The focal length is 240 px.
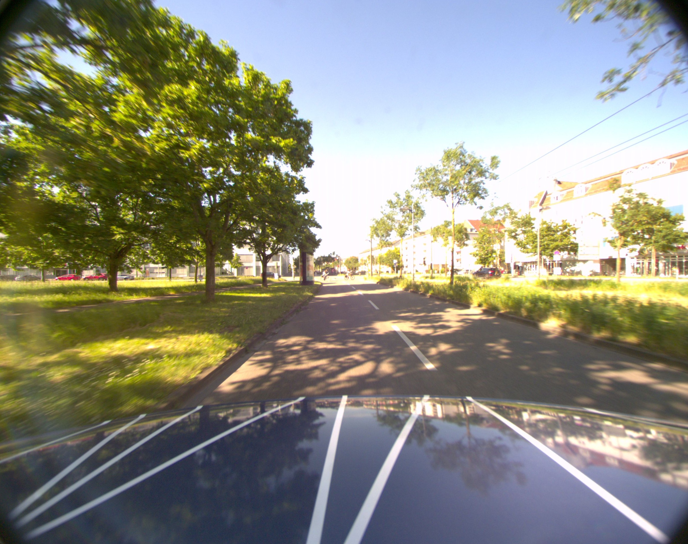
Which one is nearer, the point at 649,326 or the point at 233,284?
the point at 649,326

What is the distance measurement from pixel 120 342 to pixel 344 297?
11.3 metres

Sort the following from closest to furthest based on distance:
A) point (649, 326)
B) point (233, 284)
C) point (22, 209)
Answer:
point (649, 326)
point (22, 209)
point (233, 284)

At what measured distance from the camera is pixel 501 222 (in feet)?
74.2

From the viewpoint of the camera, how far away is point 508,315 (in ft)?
23.7

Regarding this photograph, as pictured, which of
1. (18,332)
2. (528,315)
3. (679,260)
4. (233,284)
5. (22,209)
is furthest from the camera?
(679,260)

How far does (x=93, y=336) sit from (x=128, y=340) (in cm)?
58

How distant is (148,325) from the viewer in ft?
20.8

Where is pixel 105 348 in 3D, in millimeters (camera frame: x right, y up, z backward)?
(-4901, -1496, -4944)

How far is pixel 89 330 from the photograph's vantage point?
16.6 ft

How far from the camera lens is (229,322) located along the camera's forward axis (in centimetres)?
721

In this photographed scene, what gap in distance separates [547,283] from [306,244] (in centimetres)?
1759

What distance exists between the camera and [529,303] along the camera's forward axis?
24.0ft

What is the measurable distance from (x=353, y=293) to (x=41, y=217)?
1538 cm

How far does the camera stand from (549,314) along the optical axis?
594cm

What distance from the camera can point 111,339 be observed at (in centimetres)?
534

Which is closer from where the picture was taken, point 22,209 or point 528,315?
point 528,315

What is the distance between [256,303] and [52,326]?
6.41m

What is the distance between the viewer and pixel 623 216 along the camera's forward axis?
12894 millimetres

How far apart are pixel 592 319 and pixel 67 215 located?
16604 mm

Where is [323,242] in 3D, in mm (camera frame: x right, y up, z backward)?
(-2008, 2952, -21959)

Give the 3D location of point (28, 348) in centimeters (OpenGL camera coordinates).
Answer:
(-583, -135, -444)

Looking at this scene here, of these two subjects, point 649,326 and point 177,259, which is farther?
point 177,259
